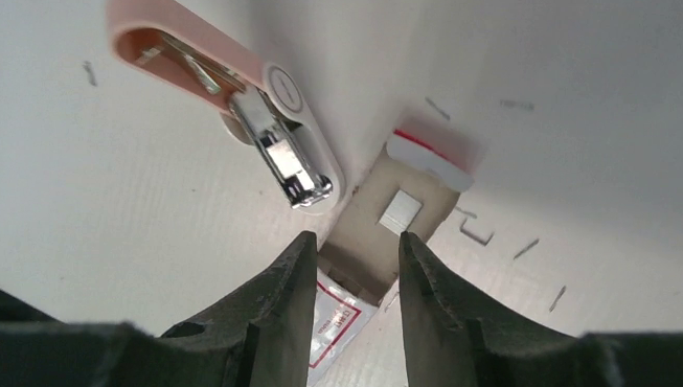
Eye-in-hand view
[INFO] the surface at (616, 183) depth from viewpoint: 0.163 m
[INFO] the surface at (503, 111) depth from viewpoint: 0.170 m
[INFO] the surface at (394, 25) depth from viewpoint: 0.175 m
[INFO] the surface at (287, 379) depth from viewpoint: 0.078 m
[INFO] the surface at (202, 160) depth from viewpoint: 0.221 m
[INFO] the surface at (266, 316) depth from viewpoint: 0.081 m
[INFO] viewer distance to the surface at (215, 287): 0.239 m
